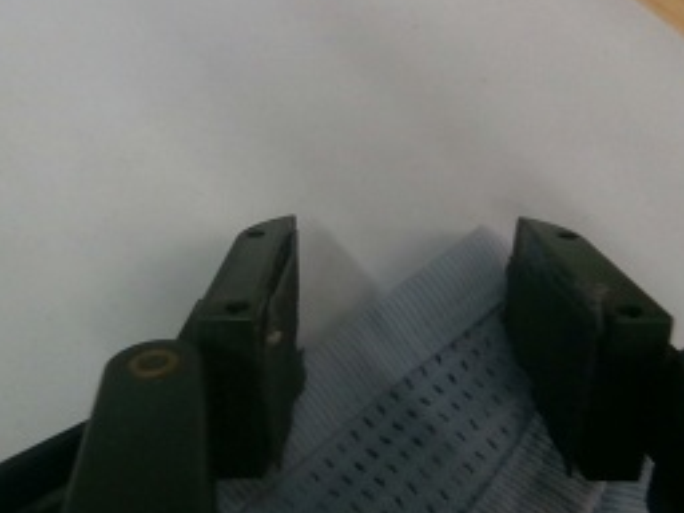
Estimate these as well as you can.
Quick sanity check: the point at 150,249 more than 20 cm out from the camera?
No
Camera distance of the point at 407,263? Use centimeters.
9.8 cm
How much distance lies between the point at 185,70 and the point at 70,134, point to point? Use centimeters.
2.7 cm
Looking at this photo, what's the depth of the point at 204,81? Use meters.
0.123 m
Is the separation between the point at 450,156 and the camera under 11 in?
Yes
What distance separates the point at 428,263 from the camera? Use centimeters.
9.9 cm
